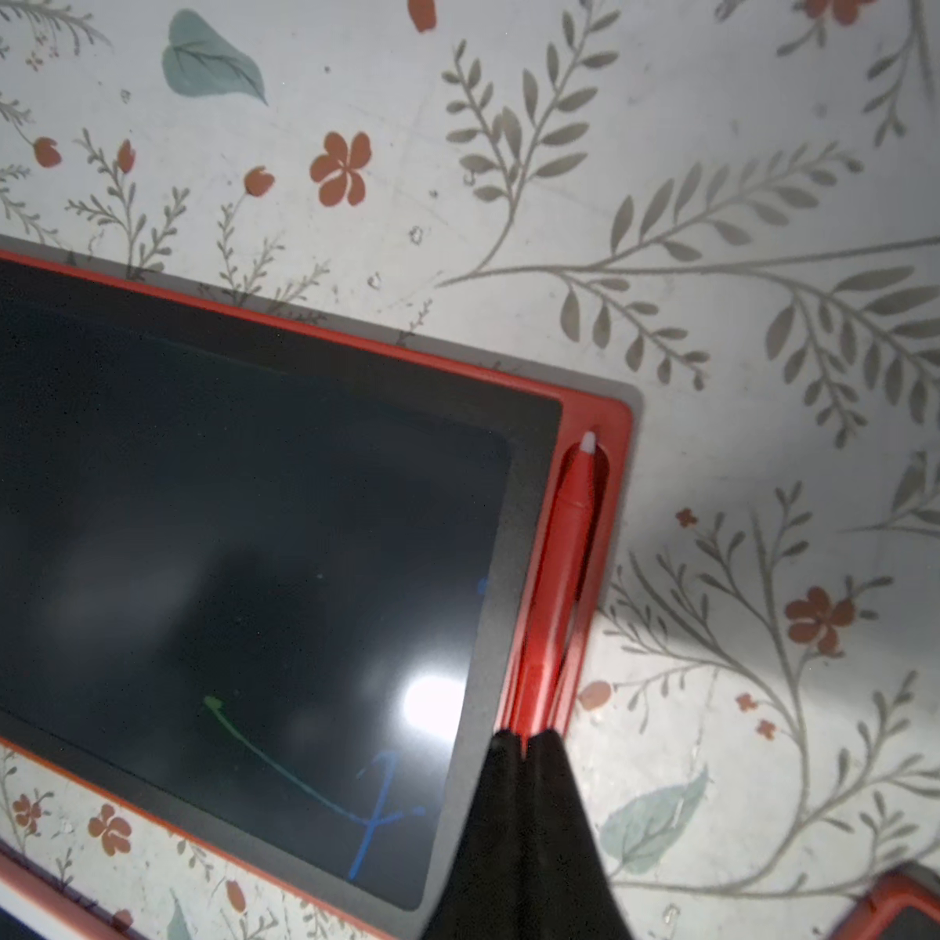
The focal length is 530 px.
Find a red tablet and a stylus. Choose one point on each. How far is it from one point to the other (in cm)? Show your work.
Red tablet: at (219, 511), depth ≈ 14.0 cm
Stylus: at (569, 530), depth ≈ 11.4 cm
Difference in the image plane ≈ 9.1 cm
Depth difference = 14.0 - 11.4 = 2.6 cm
Total distance = √(difference in the image plane² + depth difference²) = √(9.1² + 2.6²) = 9.5 cm
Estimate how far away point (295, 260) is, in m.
0.131
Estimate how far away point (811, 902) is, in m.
0.116
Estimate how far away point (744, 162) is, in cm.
10.4
